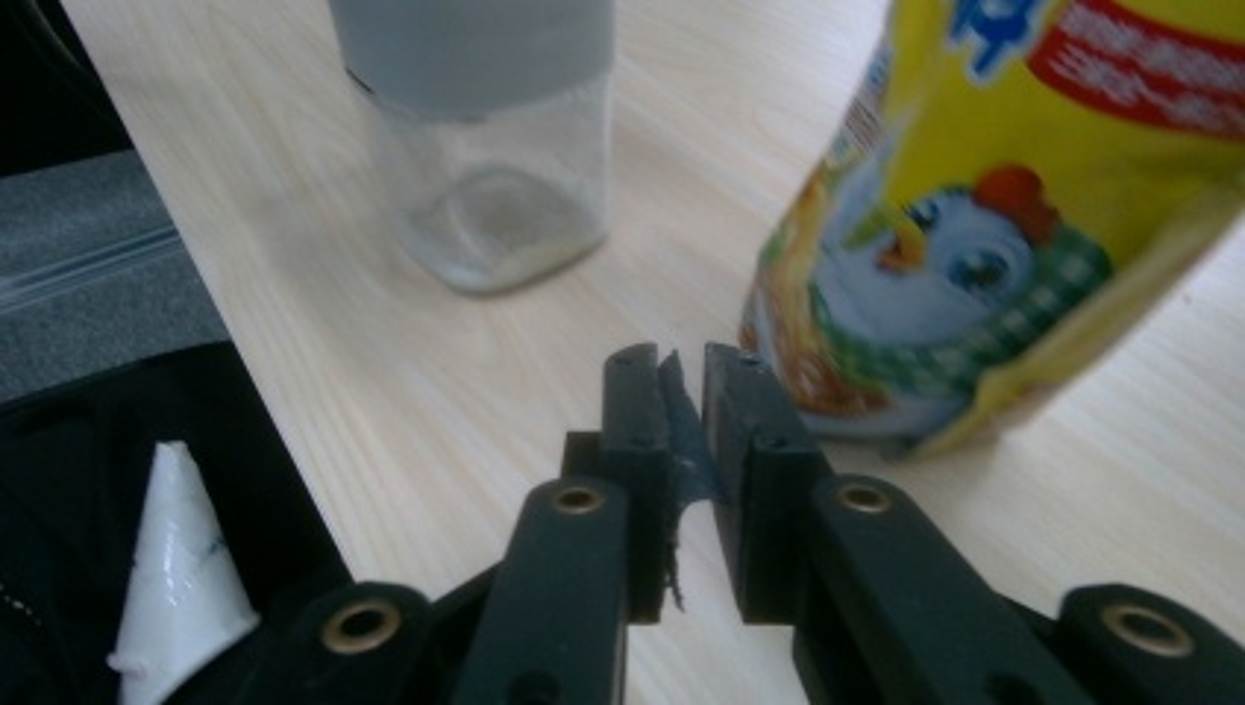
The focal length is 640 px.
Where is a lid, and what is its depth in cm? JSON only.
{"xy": [456, 57], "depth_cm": 16.3}
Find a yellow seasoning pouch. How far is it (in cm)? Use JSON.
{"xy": [1023, 192], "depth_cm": 10.6}
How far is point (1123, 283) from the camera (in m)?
0.112
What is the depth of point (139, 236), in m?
1.141
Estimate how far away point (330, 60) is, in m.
0.343
